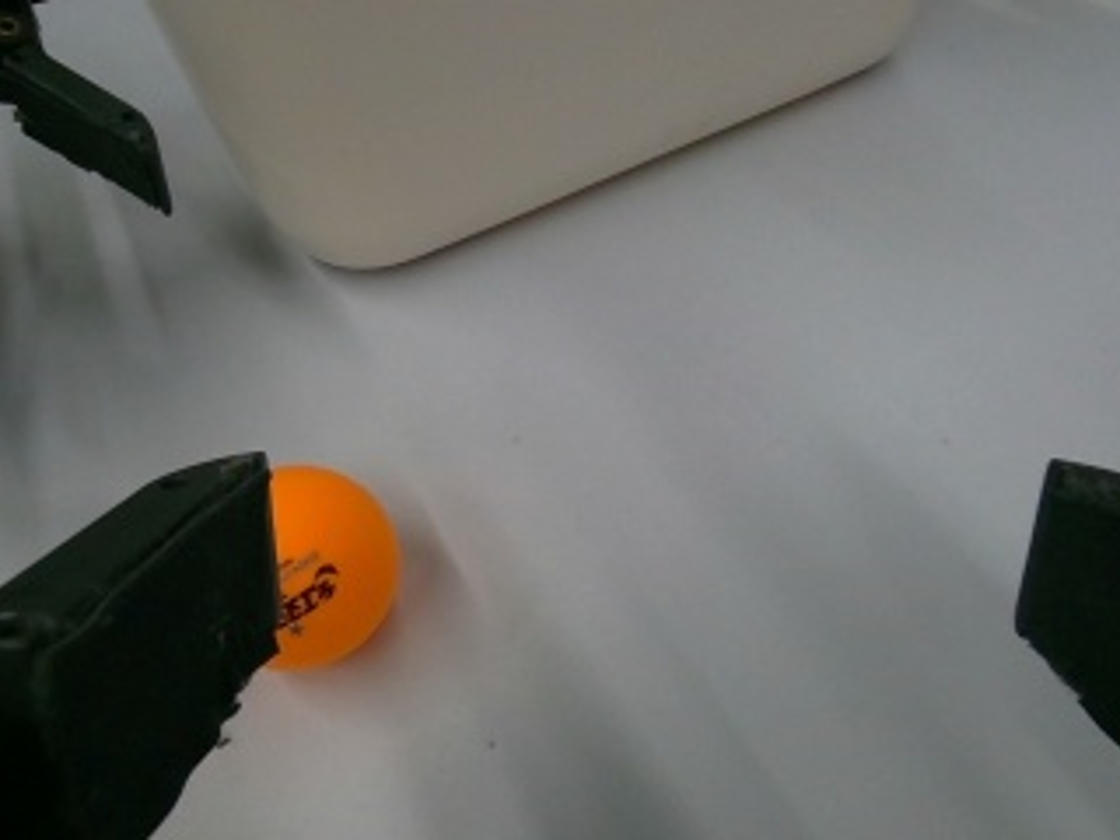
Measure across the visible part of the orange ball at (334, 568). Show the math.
Real size: about 3.5 cm
Endpoints: (334, 474), (334, 659)
Apparent size = 659 - 474 = 185 px
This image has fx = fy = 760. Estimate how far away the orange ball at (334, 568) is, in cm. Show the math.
Distance = focal length * real size / apparent size = 760 * 3.5 / 185 = 14.4 cm
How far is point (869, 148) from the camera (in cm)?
25.9
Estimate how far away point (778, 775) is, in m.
0.14
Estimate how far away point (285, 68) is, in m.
0.18
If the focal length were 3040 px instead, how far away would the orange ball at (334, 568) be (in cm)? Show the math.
Distance = focal length * real size / apparent size = 3040 * 3.5 / 185 = 57.5 cm
